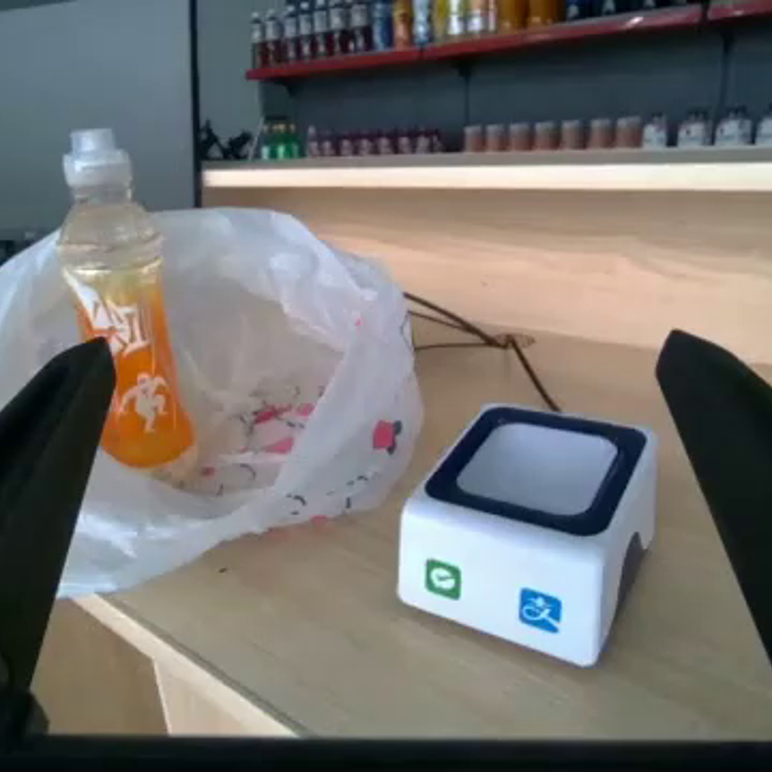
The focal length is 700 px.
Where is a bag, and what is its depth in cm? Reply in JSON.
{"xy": [288, 320], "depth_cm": 56.2}
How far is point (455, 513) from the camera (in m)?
0.32
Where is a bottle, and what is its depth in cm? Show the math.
Pixel: (112, 239)
Opposite edges: (78, 313), (161, 299)
Apparent span = √((161 - 78)² + (313 - 299)²) = 84 px
Actual span ≈ 5.1 cm
Distance from the camera = focal length · actual span / apparent span = 700 · 5.1 / 84 = 42.5 cm
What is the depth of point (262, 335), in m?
0.57
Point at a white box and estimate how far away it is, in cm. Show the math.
Pixel: (526, 517)
Opposite edges: (425, 481), (639, 556)
Apparent span = √((639 - 425)² + (556 - 481)²) = 227 px
Actual span ≈ 10.7 cm
Distance from the camera = focal length · actual span / apparent span = 700 · 10.7 / 227 = 33.0 cm
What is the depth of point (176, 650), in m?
0.34
